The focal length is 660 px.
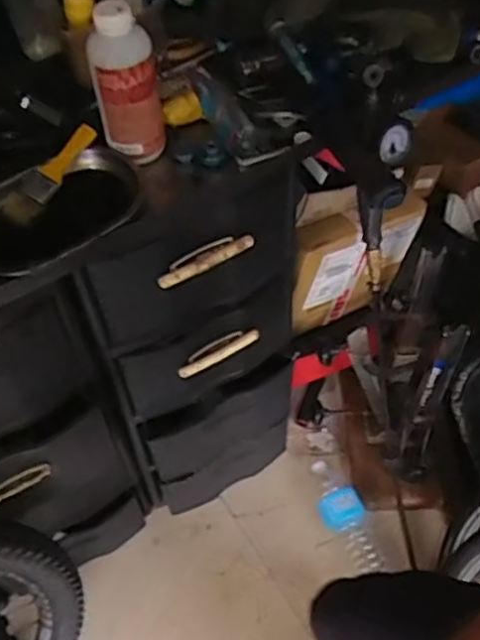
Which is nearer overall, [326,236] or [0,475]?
[0,475]

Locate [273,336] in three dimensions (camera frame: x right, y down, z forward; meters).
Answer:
(0.057, 0.030, 1.151)

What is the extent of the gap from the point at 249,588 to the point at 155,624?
20.2 centimetres

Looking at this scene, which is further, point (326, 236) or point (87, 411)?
point (326, 236)

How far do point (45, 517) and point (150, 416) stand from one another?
0.273 metres

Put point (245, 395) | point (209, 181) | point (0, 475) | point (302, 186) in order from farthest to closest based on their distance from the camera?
point (245, 395)
point (302, 186)
point (0, 475)
point (209, 181)

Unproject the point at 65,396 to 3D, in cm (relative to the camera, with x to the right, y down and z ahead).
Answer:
(-24.6, 10.8, 92.5)

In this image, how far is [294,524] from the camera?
141.9 centimetres

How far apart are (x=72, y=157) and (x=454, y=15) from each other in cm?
52.9

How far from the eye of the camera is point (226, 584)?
1342 millimetres

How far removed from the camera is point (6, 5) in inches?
35.05

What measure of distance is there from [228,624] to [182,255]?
2.695 ft

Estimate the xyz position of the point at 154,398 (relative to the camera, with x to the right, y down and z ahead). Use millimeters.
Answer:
(-142, 130, 1086)

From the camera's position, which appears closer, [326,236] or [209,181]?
[209,181]

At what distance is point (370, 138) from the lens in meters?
0.862

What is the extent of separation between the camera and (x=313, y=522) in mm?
1418

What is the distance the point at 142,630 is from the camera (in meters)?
1.302

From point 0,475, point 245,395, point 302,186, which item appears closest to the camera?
point 0,475

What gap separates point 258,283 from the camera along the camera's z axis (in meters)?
1.022

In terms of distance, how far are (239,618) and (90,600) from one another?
0.998 ft

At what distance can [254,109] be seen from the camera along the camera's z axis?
85.3 cm

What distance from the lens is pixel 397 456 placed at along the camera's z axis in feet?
3.886

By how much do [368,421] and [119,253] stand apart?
835 millimetres
